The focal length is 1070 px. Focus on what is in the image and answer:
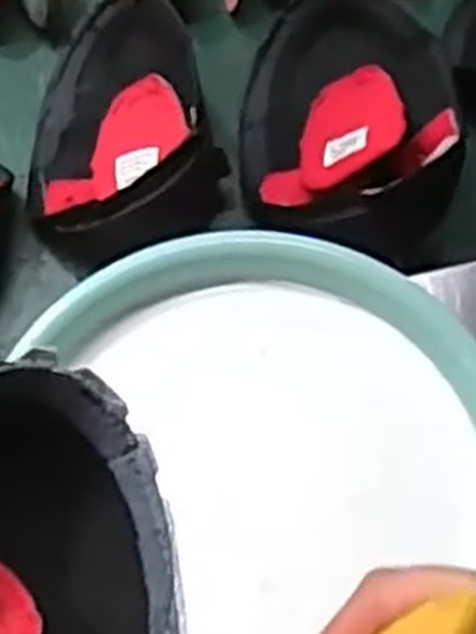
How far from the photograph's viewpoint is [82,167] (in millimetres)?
776

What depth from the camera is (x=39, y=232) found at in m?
0.770

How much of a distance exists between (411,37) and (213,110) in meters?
0.162

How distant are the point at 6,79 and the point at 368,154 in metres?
0.289

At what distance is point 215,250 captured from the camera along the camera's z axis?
62.3cm

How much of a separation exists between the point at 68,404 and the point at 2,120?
0.439m

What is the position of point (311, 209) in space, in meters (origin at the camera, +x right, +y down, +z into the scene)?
(0.051, -0.075, 0.741)

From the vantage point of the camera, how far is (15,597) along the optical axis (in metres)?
0.376

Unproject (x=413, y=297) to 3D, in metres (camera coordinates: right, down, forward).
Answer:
(0.100, -0.012, 0.613)

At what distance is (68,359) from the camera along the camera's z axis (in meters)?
0.627

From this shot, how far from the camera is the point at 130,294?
0.623 m

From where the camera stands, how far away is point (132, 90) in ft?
2.532

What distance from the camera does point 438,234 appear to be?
0.762 m

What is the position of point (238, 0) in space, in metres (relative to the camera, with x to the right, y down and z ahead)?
(0.001, -0.247, 0.819)

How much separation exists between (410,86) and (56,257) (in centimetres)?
28.0

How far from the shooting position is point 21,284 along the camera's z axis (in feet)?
2.516

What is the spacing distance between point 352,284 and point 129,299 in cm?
13.0
